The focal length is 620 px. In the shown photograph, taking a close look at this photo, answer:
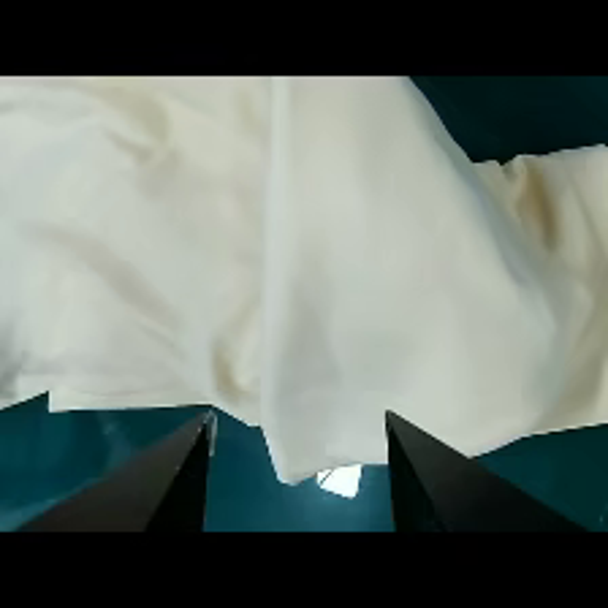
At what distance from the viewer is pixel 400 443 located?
14.4 cm

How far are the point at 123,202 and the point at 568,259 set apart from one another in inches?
9.95

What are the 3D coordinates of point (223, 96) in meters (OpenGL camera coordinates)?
(-0.023, 0.141, -0.364)

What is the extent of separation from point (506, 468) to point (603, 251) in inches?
4.48

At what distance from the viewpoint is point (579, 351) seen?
28.6 centimetres

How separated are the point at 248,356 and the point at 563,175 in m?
0.190

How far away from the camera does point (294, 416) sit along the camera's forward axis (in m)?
0.323

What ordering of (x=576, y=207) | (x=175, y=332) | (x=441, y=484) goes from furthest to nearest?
(x=175, y=332), (x=576, y=207), (x=441, y=484)

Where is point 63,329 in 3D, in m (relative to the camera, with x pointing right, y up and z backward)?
(-0.136, 0.005, -0.423)

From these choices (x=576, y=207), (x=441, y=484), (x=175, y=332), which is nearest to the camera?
(x=441, y=484)

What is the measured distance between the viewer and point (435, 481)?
0.122 meters

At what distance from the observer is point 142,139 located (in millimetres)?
375

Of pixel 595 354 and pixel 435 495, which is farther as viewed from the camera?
pixel 595 354

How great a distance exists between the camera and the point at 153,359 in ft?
1.320

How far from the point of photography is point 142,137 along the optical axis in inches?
14.76

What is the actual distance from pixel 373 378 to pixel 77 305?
8.38 inches

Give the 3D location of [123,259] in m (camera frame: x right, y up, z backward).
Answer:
(-0.089, 0.050, -0.395)

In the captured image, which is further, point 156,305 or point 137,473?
point 156,305

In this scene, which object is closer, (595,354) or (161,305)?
(595,354)

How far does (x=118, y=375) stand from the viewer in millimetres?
419

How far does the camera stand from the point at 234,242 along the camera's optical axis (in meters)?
0.370

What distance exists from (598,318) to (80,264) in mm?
301

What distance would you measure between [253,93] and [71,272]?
0.164m
